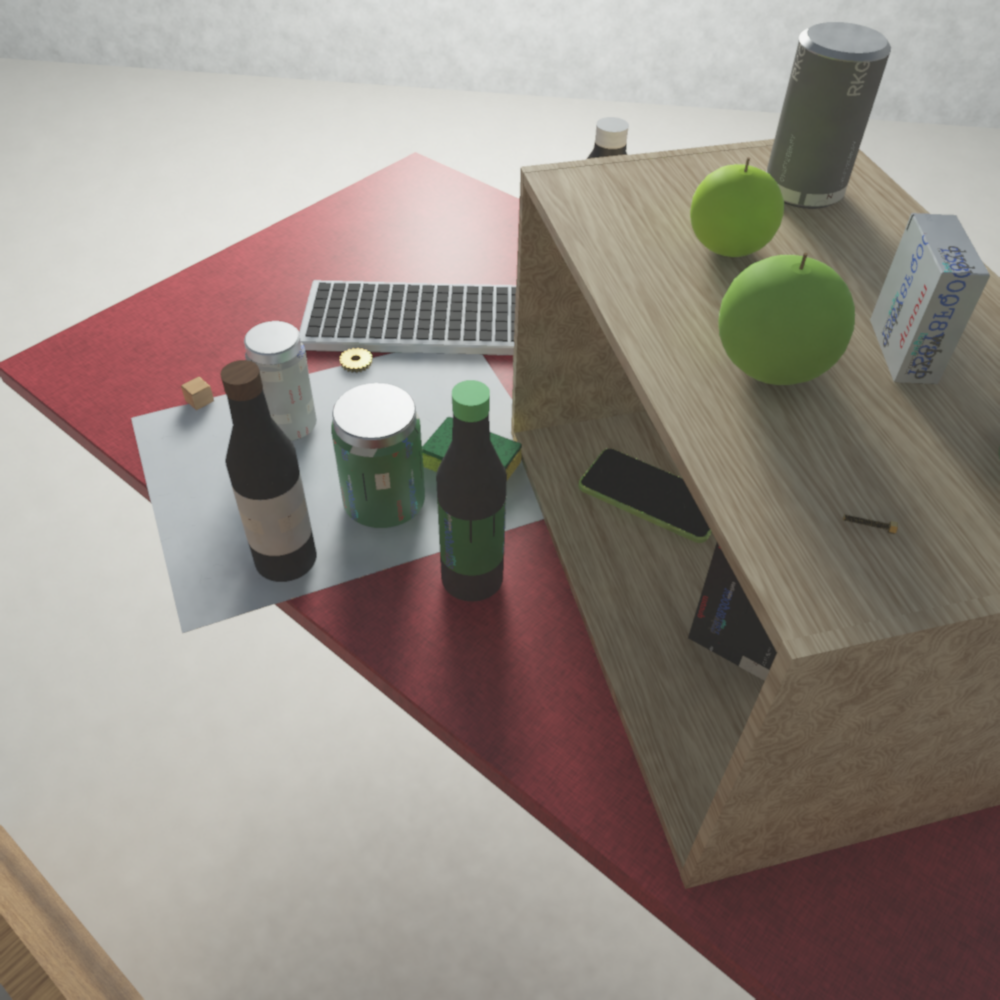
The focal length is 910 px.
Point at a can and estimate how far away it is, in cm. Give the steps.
Pixel: (826, 111)
Opposite edges: (783, 101), (865, 127)
Size in the image = √((865 − 783)² + (127 − 101)²) = 86 px
Physical size ≈ 6.5 cm
Distance = focal length × physical size ÷ size in the image = 910 × 6.5 ÷ 86 = 68.8 cm
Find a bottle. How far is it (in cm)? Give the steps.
Pixel: (266, 480)
Opposite edges: (230, 479), (297, 462)
Size in the image = √((297 − 230)² + (479 − 462)²) = 69 px
Physical size ≈ 5.7 cm
Distance = focal length × physical size ÷ size in the image = 910 × 5.7 ÷ 69 = 75.2 cm
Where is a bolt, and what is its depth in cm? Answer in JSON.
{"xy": [873, 523], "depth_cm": 50.1}
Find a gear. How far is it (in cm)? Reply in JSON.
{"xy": [357, 365], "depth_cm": 106.9}
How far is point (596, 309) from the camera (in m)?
0.646
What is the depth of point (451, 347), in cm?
109.1
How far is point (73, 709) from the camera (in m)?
1.650
